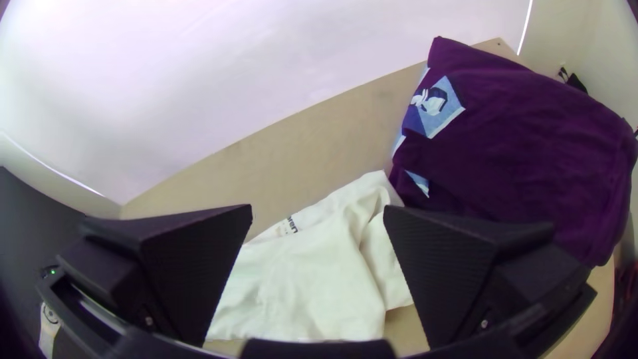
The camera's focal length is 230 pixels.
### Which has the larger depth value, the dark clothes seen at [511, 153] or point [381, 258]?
Point [381, 258]

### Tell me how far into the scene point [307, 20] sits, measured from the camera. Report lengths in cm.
Roughly 39.0 centimeters

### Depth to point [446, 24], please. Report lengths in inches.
Roughly 16.8 inches

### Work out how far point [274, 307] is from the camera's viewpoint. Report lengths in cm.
Roughly 25.3 centimeters

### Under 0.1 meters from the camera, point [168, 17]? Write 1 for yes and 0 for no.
0

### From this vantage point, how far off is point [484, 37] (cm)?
Roughly 46.3 centimeters

